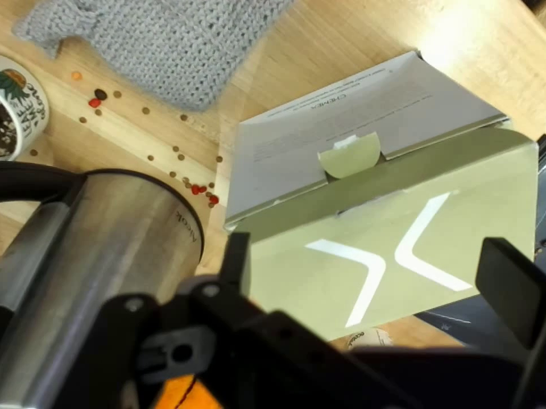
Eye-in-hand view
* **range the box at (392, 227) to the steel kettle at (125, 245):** 22.0 centimeters
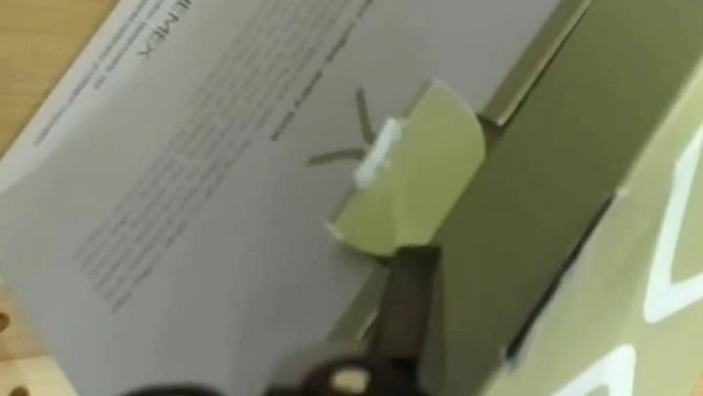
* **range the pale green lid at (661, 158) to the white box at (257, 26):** 12.1 centimeters
